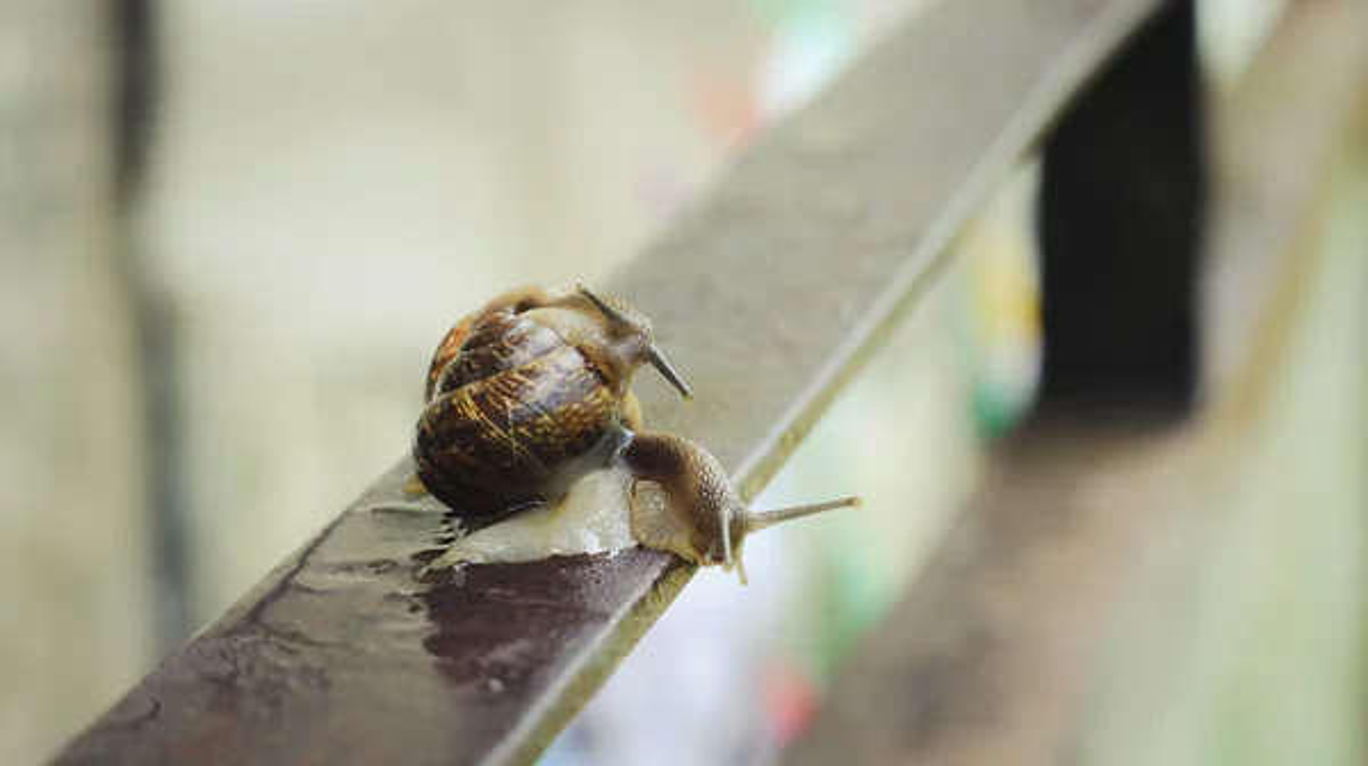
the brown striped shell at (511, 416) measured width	0.026 meters.
